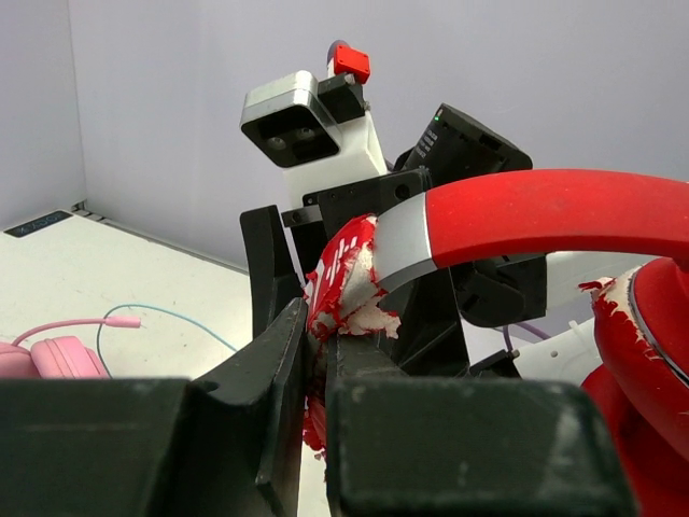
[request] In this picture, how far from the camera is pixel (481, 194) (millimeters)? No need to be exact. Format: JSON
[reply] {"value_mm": 97}
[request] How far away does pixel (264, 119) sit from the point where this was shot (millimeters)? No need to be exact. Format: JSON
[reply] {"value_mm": 198}
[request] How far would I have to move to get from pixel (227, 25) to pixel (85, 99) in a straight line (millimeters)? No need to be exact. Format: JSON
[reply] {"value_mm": 318}
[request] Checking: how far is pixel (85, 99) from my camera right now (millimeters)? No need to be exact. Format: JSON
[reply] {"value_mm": 744}
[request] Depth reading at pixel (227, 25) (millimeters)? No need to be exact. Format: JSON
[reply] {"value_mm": 619}
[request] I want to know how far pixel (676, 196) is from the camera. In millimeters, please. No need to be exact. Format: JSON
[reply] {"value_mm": 91}
